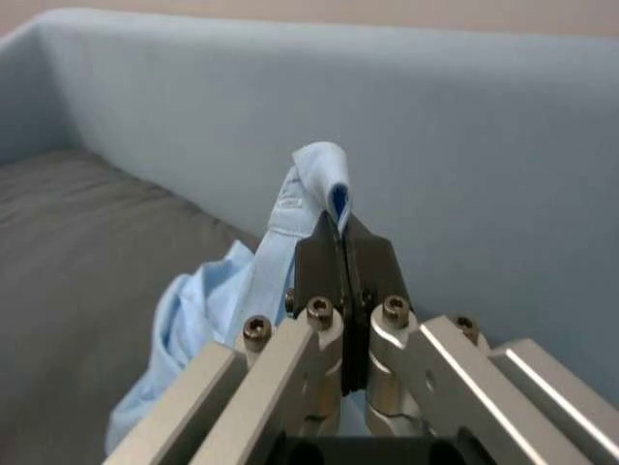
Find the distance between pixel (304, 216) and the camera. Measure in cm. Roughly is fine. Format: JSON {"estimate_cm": 17}
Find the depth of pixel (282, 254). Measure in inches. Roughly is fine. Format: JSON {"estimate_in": 7}
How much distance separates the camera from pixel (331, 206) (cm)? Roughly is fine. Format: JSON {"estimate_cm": 14}
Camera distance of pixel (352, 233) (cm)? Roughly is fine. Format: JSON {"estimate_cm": 13}
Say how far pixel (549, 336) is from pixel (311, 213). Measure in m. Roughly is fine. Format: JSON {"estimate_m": 0.51}
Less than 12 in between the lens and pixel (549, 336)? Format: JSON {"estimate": false}
